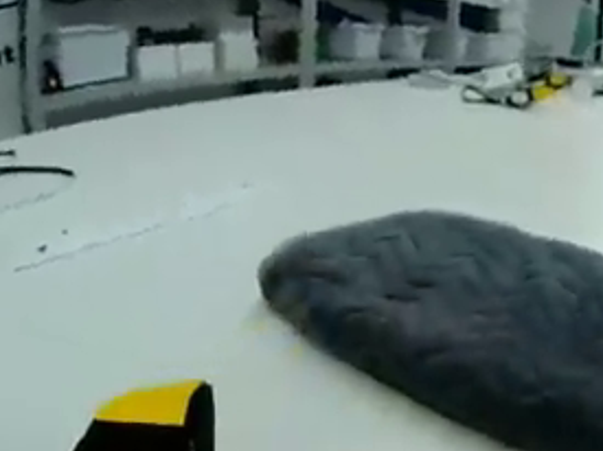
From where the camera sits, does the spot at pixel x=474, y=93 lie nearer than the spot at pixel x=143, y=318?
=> No
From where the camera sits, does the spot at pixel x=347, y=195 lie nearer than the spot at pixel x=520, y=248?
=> No
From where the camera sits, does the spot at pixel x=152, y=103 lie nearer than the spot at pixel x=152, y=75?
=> No
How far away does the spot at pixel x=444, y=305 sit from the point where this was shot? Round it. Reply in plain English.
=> Judging by eye, the spot at pixel x=444, y=305 is 23 cm from the camera.
